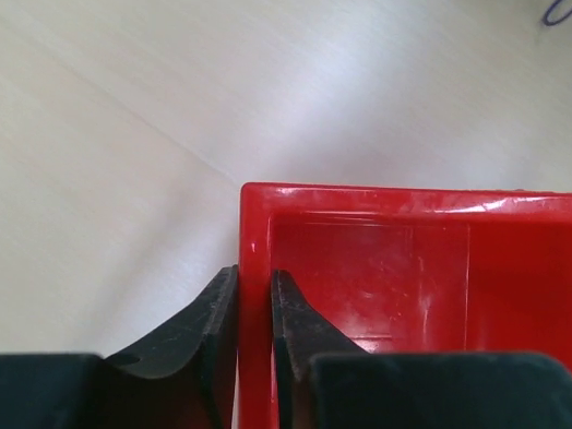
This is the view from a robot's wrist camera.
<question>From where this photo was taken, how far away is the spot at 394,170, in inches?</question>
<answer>8.4 inches</answer>
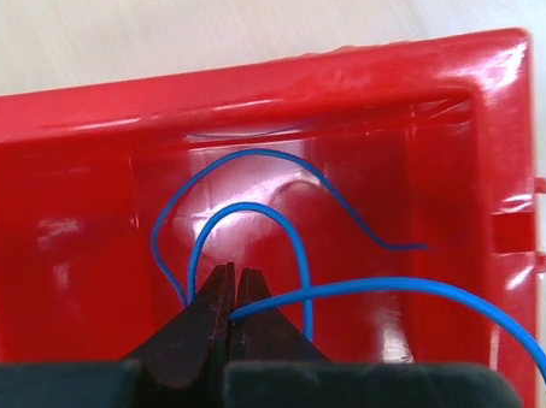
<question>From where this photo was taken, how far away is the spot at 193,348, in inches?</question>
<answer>3.2 inches</answer>
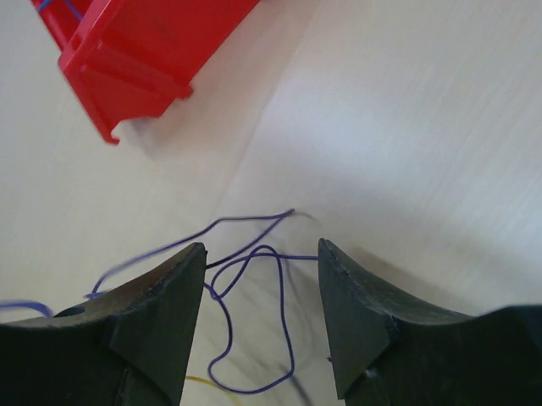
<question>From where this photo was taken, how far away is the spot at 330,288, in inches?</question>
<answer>4.5 inches</answer>
